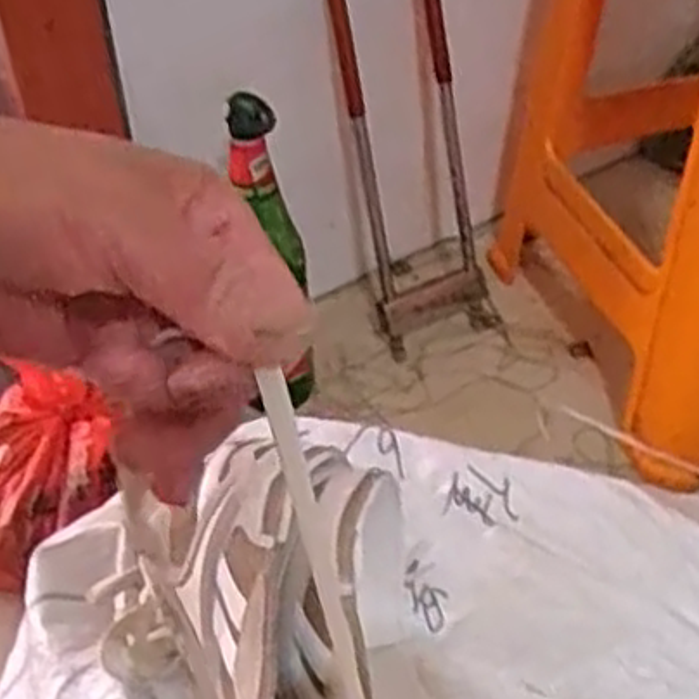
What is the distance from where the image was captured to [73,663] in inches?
25.25

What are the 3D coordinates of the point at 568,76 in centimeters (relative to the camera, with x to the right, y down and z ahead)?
(19.9, -24.5, 102.3)

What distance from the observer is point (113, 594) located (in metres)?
0.674

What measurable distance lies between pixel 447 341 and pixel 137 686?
0.480 m

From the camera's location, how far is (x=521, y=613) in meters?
0.722

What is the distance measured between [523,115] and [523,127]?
12mm

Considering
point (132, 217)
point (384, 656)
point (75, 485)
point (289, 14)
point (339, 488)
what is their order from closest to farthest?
point (132, 217) < point (339, 488) < point (384, 656) < point (75, 485) < point (289, 14)

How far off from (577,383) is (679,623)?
34.7 cm

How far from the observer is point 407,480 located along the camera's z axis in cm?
76.8

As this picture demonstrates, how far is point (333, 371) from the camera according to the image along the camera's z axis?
3.257ft

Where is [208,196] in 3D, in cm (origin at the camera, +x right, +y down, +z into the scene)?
(-3.3, -3.6, 27.2)

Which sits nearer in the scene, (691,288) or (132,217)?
(132,217)

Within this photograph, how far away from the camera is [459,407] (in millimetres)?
968

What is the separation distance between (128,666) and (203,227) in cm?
43.8

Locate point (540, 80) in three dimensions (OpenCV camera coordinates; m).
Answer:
(0.179, -0.248, 1.051)

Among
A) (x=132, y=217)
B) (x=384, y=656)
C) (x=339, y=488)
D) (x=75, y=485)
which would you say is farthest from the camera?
(x=75, y=485)

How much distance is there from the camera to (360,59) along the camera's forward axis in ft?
3.345

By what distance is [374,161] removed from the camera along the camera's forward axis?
108.4 cm

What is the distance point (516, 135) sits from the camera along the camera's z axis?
3.684 feet

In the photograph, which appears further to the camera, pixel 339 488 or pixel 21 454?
pixel 21 454

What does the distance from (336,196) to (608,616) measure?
1.714 ft

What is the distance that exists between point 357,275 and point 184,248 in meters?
0.856

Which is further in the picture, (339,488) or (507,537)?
(507,537)
